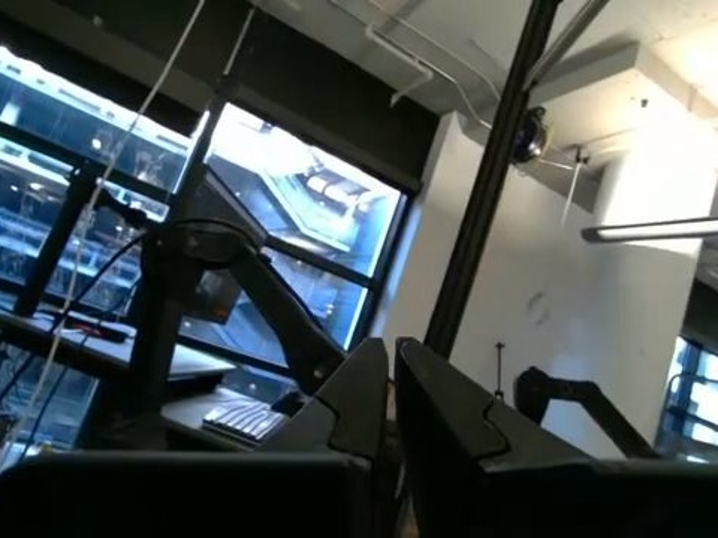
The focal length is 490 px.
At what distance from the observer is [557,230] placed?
363.7 cm

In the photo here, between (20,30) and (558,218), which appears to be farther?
(558,218)

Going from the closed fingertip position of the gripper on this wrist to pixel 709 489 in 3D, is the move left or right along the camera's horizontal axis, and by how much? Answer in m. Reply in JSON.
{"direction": "right", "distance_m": 0.019}

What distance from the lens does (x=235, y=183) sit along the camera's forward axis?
3363 millimetres

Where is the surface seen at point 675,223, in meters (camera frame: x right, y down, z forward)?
(1.728, -0.248, 2.691)

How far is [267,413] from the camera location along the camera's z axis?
1.31 metres

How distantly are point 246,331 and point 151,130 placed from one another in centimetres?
149.0

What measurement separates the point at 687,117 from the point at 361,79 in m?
2.10

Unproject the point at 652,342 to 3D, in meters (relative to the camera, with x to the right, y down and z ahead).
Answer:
(1.807, 0.458, 3.020)

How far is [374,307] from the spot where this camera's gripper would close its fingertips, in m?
3.57

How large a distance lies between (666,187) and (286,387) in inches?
113.19

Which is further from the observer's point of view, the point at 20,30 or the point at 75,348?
the point at 20,30

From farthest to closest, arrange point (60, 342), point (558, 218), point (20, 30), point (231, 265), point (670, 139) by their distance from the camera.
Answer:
point (558, 218) → point (670, 139) → point (20, 30) → point (60, 342) → point (231, 265)

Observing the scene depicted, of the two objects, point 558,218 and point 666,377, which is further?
point 558,218

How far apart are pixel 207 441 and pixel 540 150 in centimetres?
293.8

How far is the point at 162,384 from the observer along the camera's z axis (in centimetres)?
56.9

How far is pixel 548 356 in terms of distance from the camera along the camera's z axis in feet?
11.64

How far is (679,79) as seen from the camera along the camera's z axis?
282.4 centimetres

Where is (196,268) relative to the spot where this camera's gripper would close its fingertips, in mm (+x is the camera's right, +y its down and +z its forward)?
(-207, -21, 480)

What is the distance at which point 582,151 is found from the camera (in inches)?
141.00

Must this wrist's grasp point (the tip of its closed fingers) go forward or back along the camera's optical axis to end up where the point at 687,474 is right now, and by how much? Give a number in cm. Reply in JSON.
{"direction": "back", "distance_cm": 7.4}

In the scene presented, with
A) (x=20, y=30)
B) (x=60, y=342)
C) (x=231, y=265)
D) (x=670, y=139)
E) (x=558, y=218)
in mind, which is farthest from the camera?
(x=558, y=218)

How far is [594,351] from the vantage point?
3.25 m

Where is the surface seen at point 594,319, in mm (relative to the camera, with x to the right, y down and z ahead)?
(1590, 341, 3316)

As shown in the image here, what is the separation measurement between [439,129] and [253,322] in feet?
6.61

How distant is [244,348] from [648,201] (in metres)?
2.87

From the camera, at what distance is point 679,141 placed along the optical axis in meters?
3.13
